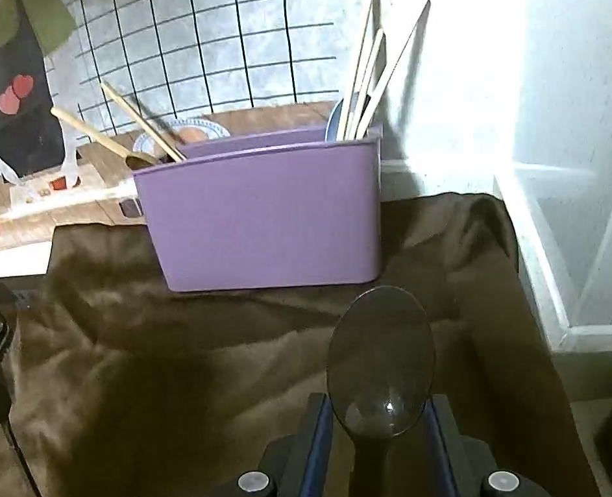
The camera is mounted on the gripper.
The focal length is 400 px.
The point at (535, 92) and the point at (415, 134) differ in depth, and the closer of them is the point at (535, 92).
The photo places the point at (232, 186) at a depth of 27.2 centimeters.
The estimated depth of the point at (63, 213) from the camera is 45.6 centimeters.
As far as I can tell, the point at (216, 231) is 29.2 centimeters from the camera.
